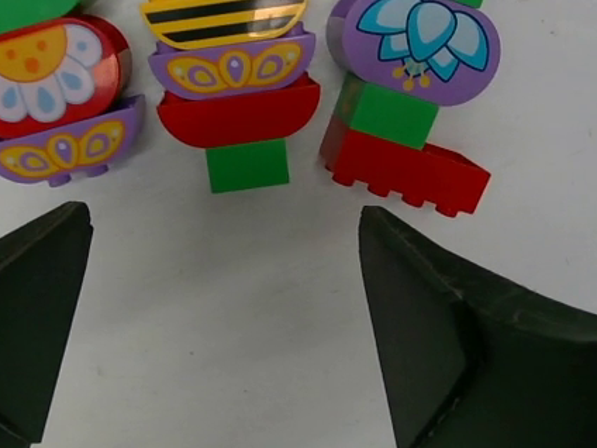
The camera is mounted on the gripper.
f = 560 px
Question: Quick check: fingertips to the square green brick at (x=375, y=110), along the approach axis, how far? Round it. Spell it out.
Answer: seven centimetres

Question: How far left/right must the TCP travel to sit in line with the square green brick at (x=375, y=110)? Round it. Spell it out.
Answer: six centimetres right

